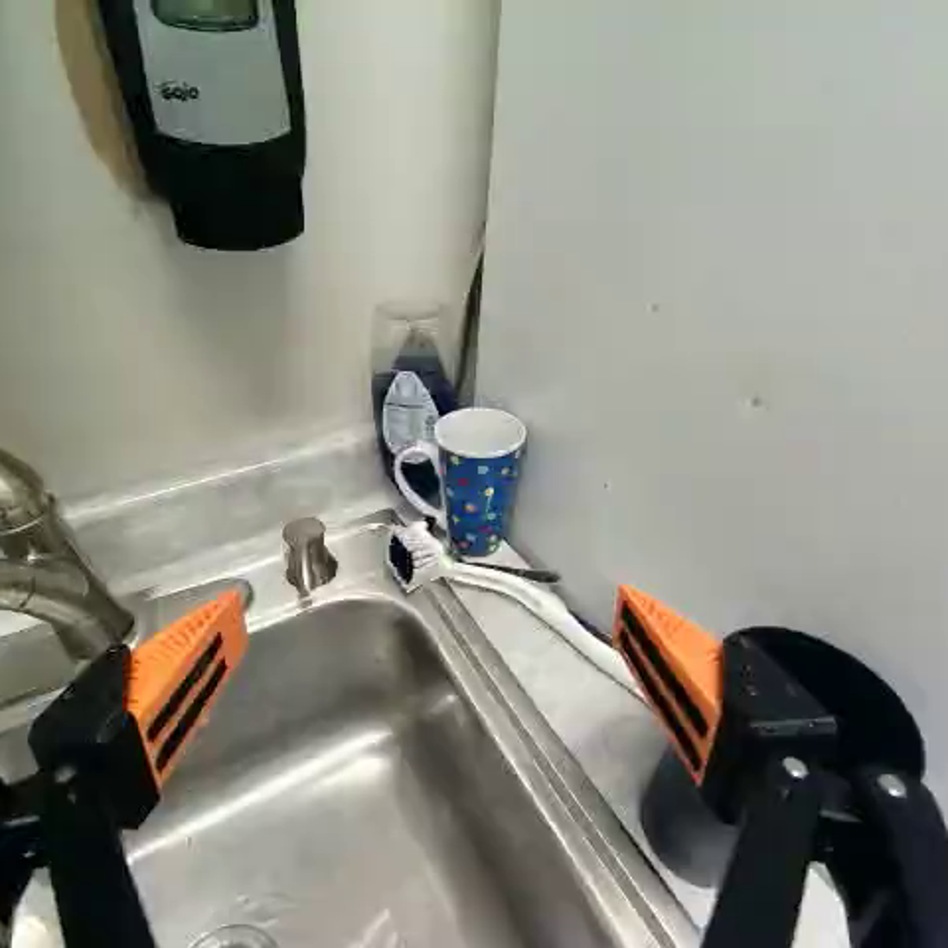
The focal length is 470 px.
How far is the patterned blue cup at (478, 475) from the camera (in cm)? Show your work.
Actual size: about 10.6 cm
Endpoints: (435, 430), (509, 507)
Apparent size = sqrt((509 - 435)^2 + (507 - 430)^2) = 107 px
Distance from the camera = focal length * actual size / apparent size = 470 * 10.6 / 107 = 46.6 cm
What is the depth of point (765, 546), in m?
0.271
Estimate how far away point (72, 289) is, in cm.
35.9
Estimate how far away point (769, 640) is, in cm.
24.5
